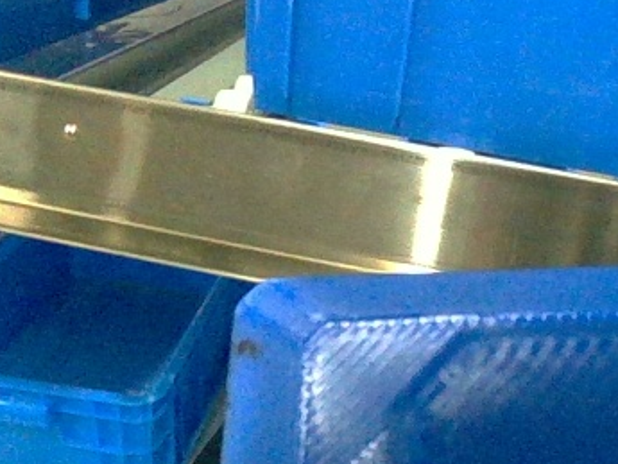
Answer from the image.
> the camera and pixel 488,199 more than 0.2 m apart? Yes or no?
Yes
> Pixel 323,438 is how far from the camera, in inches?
Approx. 2.9 in
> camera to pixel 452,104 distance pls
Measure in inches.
Approx. 15.5 in
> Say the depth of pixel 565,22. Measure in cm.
Approx. 35.4 cm
